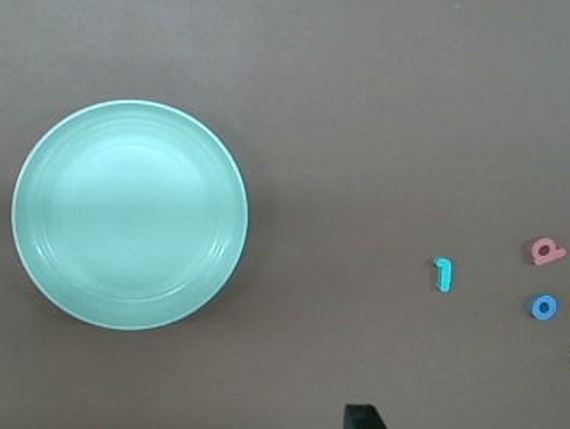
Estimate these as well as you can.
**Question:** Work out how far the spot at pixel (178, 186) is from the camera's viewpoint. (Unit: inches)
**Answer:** About 20.9in

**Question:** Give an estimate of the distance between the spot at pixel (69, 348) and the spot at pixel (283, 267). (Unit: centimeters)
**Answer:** About 20.8cm

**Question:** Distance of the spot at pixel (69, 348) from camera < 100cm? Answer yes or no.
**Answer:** Yes

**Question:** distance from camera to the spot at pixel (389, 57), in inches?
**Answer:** About 21.9in

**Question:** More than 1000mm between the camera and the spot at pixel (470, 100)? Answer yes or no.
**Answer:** No

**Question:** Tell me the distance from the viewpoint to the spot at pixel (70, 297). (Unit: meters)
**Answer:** About 0.514m

